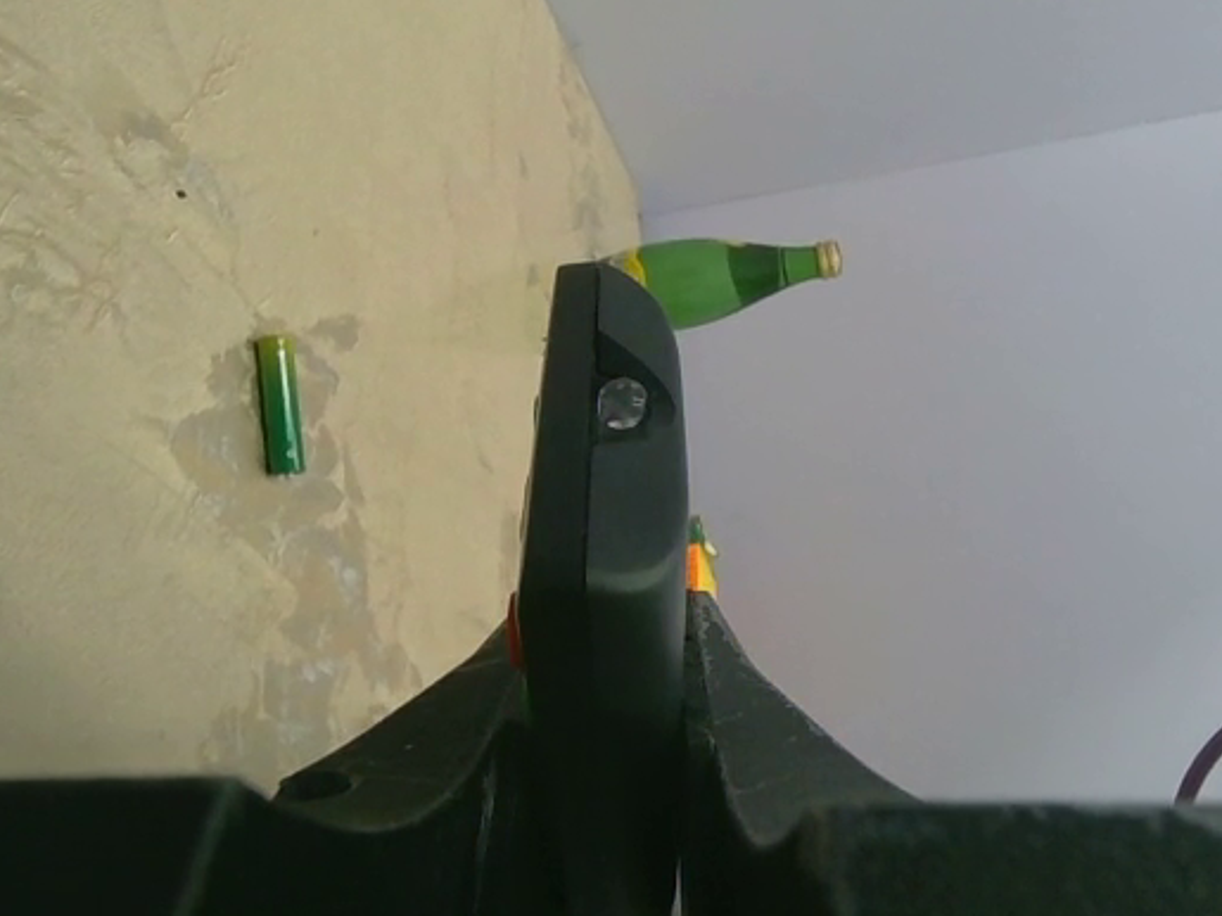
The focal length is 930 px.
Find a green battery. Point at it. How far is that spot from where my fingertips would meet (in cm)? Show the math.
Where the fingertips would meet: at (625, 609), depth ≈ 14.8 cm
Green battery: at (274, 347), depth ≈ 28.1 cm
Ahead = object depth − fingertip depth = 28.1 − 14.8 = 13.3 cm
Right of the fingertips ≈ -11.5 cm
Down from the fingertips ≈ -5.7 cm
Total distance = √(ahead² + right² + down²) = √(13.3² + (-11.5)² + (-5.7)²) = 18.5 cm
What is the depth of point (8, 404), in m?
0.195
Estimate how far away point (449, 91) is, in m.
0.469
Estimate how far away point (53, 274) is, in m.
0.211
